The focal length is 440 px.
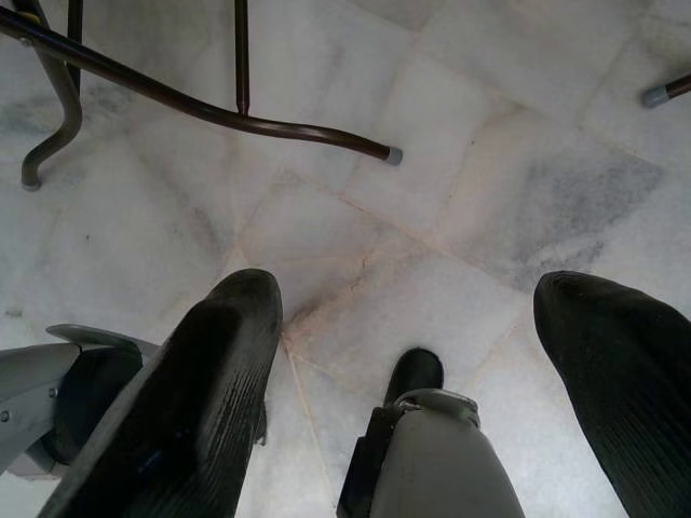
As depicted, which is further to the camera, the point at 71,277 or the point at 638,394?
the point at 71,277

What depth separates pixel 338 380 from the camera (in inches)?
25.05

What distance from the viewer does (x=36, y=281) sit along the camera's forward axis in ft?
2.44

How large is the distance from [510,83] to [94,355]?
652 millimetres

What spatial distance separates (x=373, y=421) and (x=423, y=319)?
1.184ft

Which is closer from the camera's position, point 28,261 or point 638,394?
point 638,394

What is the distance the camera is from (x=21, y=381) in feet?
0.87

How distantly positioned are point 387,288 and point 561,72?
0.42m

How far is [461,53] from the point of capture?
0.69 m

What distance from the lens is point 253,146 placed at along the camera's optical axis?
0.71 meters

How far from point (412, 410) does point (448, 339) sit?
1.247ft

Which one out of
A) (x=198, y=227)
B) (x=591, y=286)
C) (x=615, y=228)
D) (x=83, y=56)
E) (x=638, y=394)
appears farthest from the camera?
(x=198, y=227)

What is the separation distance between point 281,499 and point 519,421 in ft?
1.16

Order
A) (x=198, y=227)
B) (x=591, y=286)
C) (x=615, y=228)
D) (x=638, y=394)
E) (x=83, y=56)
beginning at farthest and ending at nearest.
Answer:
(x=198, y=227), (x=615, y=228), (x=83, y=56), (x=591, y=286), (x=638, y=394)

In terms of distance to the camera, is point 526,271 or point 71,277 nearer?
point 526,271

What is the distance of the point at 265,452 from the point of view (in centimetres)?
63.7

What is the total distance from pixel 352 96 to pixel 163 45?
0.37 m

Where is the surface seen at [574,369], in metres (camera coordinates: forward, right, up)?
(0.085, 0.045, -0.022)

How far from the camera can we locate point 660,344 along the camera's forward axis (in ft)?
0.21

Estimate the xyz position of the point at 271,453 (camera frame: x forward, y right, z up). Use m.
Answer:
(0.636, -0.109, -0.286)

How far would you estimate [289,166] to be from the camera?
0.70 m

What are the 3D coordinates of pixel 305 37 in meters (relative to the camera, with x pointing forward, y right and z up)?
(0.731, -0.070, 0.369)

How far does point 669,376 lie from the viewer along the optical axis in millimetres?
61
